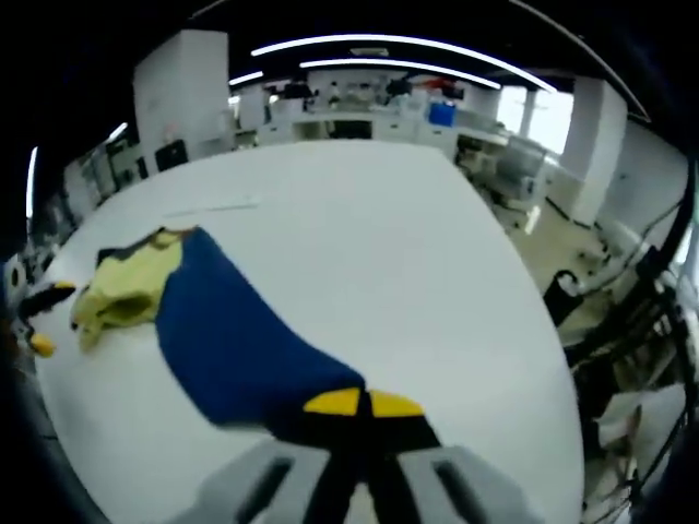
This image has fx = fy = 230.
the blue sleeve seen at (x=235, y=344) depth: 183 millimeters
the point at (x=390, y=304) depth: 226 millimeters
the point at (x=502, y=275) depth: 259 millimeters
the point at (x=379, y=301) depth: 228 millimeters
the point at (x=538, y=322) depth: 204 millimeters
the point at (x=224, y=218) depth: 358 millimeters
